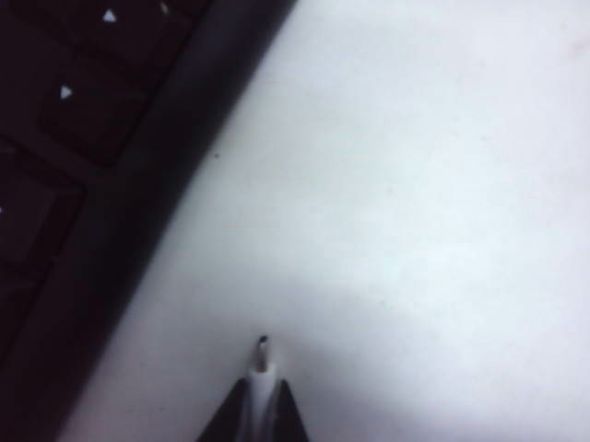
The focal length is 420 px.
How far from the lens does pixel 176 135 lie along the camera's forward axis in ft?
0.31

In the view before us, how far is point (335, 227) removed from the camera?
0.332ft

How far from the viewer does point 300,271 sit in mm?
102

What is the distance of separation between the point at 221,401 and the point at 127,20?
0.09 metres

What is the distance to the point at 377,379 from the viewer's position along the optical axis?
10.0cm

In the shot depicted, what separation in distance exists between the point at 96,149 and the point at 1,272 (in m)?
0.03

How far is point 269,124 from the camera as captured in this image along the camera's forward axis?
103 millimetres

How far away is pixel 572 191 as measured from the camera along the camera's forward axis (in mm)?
94

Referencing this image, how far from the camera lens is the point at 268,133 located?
10.3cm

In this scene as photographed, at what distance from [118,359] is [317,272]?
5.7 centimetres

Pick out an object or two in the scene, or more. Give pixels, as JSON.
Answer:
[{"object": "cable", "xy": [260, 383]}]

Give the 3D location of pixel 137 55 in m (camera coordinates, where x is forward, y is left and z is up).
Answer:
(0.090, 0.035, 0.036)

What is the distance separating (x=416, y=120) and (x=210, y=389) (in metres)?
0.08

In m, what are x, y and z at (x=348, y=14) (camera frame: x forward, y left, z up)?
(0.100, -0.011, 0.049)

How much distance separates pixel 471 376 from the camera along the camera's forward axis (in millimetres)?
98
